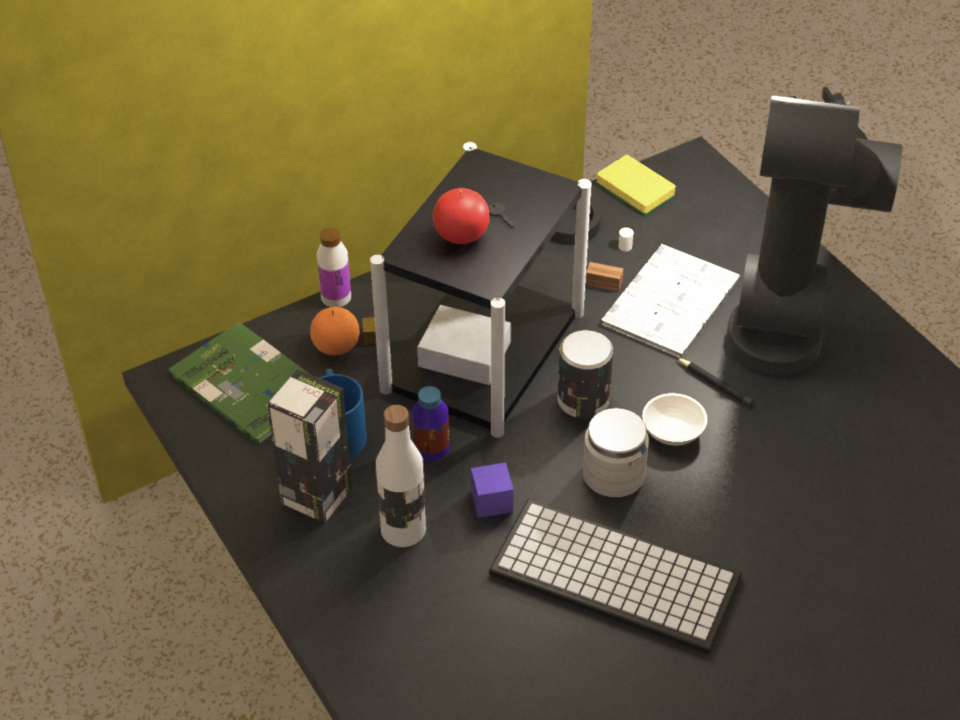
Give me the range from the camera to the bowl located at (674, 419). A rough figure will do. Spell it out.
two hundred thirty-one centimetres

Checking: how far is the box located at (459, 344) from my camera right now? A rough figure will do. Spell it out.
two hundred thirty-three centimetres

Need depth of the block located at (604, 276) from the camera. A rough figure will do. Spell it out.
two hundred forty-eight centimetres

